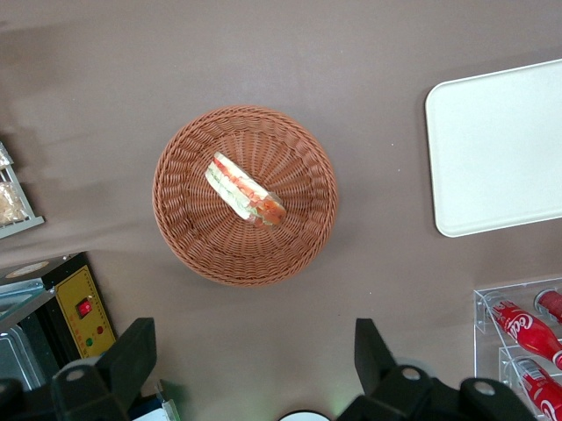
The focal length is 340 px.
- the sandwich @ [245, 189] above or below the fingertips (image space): above
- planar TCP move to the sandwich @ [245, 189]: left 4 cm; up 3 cm
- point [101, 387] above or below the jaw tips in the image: below
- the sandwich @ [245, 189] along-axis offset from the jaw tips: 32 cm
